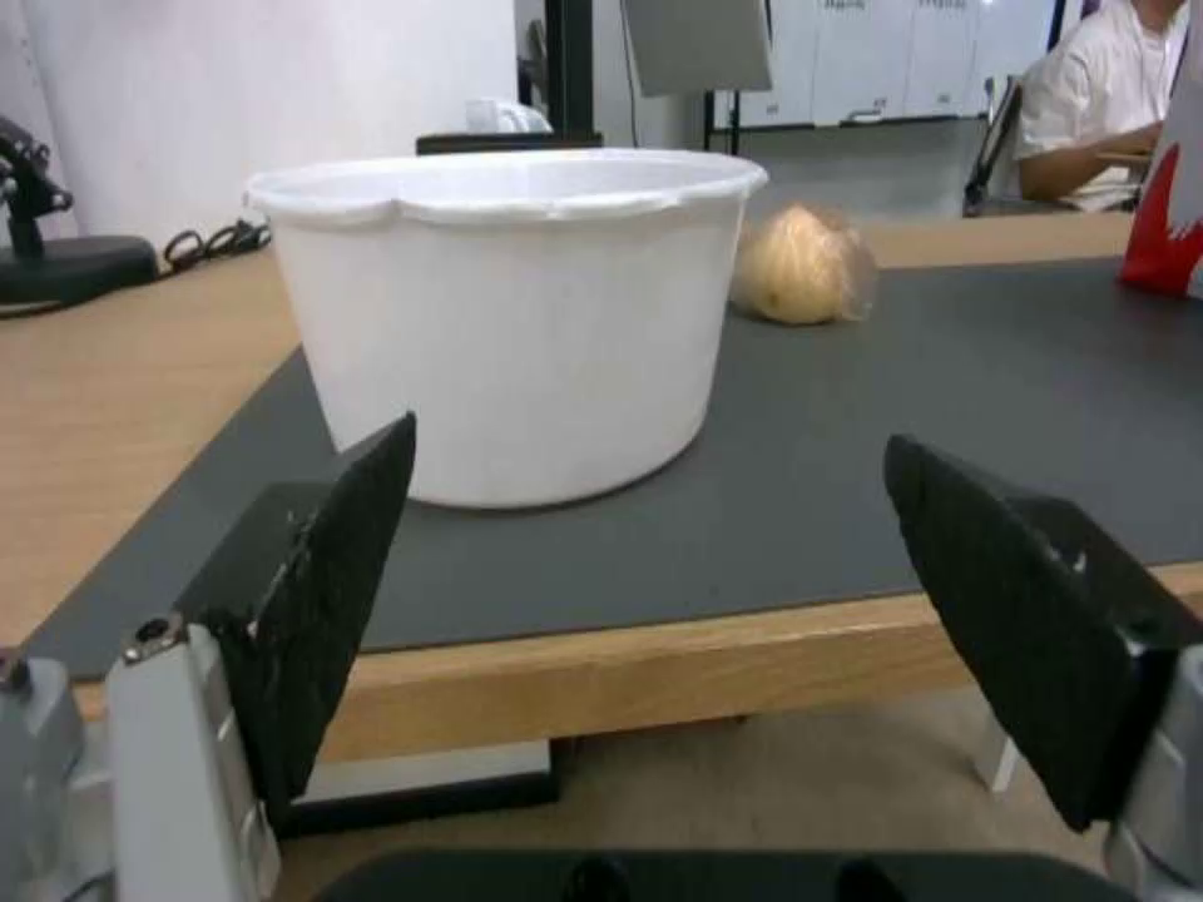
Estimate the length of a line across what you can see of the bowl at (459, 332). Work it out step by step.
Actual size ≈ 18.1 cm
Endpoints: (300, 339), (723, 321)
Size in the image = √((723 − 300)² + (339 − 321)²) = 423 px
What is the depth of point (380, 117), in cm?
74.5
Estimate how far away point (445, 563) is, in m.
0.232
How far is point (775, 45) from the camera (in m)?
2.702
